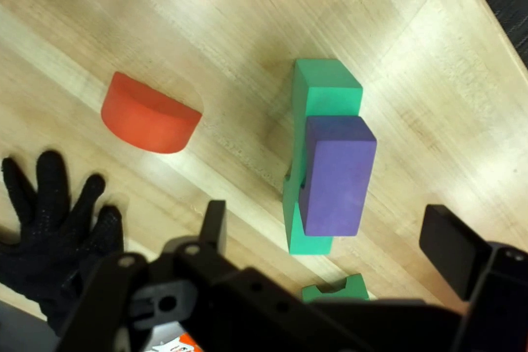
For my lab report, what is the width of the purple block at [341, 142]? Tell me briefly. roughly 40mm
Does the purple block at [341, 142] or the glove sit farther from the camera? Tell me briefly. The glove is further.
Along the viewing direction, how far away is the larger green arch block at [325, 86]? Tell me briefly. The depth is 237mm.
Looking at this picture, how long is the purple block at [341, 142]? Tell me briefly. My estimate is 83mm.
